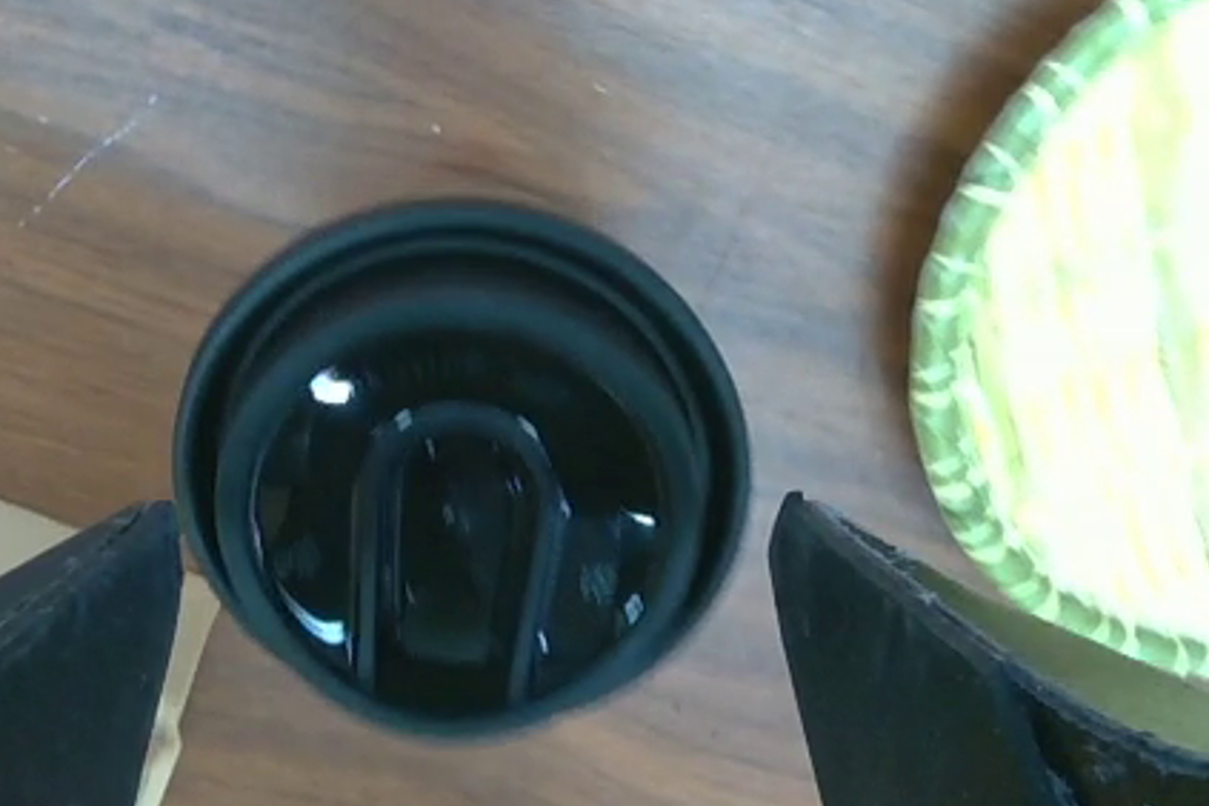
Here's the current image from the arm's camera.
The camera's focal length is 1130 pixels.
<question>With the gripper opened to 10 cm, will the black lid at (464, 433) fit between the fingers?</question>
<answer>Yes.</answer>
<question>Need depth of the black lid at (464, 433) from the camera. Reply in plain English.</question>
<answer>15 cm from the camera.</answer>
